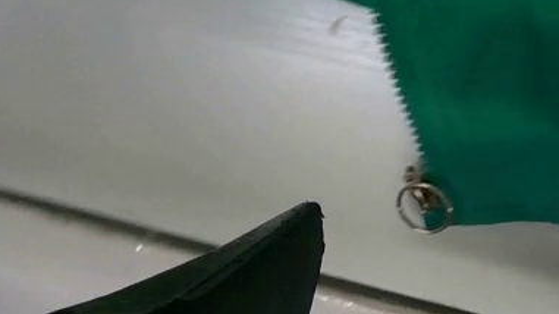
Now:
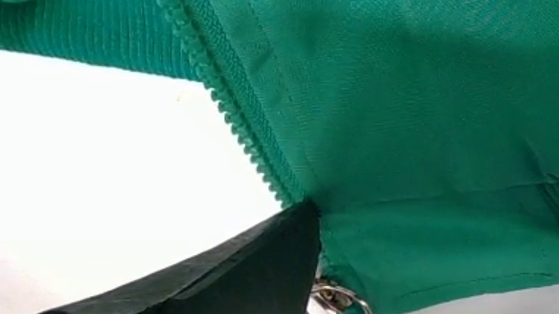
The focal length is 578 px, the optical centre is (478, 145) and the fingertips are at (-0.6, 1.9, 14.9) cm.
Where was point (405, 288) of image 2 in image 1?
[484, 201]
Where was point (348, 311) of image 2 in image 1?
[433, 213]
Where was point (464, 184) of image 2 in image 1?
[547, 123]
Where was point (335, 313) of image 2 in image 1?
[424, 212]
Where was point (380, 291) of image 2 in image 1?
[465, 200]
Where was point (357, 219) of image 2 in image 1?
[460, 138]
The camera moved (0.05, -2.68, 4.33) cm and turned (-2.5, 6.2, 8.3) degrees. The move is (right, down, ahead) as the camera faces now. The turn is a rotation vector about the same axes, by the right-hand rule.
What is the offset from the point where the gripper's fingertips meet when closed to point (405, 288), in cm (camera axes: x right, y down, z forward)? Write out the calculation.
Match in image 1: (484, 201)
Lens distortion: small
Without the rotation = (484, 201) rotated by (2.5, -6.2, -8.3) degrees = (428, 179)
Parallax in y = 179 - 288 = -109 px
Pixels from centre = 179 - 145 = 34 px
Depth = (focal length * move down - pixels from centre * move ahead) / parallax = (578 * (-2.68) - 34 * 4.33) / (-109) = (-1549.04 - 147.22) / (-109) = -1696.26 / (-109) = 15.6 cm
Right of the camera = (x - centre x) * depth / focal length = (405 - 478) * 15.6 / 578 = -2.0 cm
Down from the camera = (y - centre y) * depth / focal length = (288 - 145) * 15.6 / 578 = 3.9 cm
From the fingertips = (right, down, depth) - fingertips = (-2.0, 3.9, 15.6) - (-0.6, 1.9, 14.9) = (-1.4, 2.0, 0.7) cm
Between the fingers? maybe
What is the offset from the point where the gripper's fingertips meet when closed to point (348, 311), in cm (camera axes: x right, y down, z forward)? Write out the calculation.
Match in image 1: (433, 213)
Lens distortion: small
Without the rotation = (433, 213) rotated by (2.5, -6.2, -8.3) degrees = (378, 199)
Parallax in y = 199 - 311 = -112 px
Pixels from centre = 199 - 145 = 54 px
Depth = (focal length * move down - pixels from centre * move ahead) / parallax = (578 * (-2.68) - 54 * 4.33) / (-112) = (-1549.04 - 233.82) / (-112) = -1782.86 / (-112) = 15.9 cm
Right of the camera = (x - centre x) * depth / focal length = (348 - 478) * 15.9 / 578 = -3.6 cm
Down from the camera = (y - centre y) * depth / focal length = (311 - 145) * 15.9 / 578 = 4.6 cm
From the fingertips = (right, down, depth) - fingertips = (-3.6, 4.6, 15.9) - (-0.6, 1.9, 14.9) = (-3.0, 2.7, 1.0) cm
Between the fingers? no
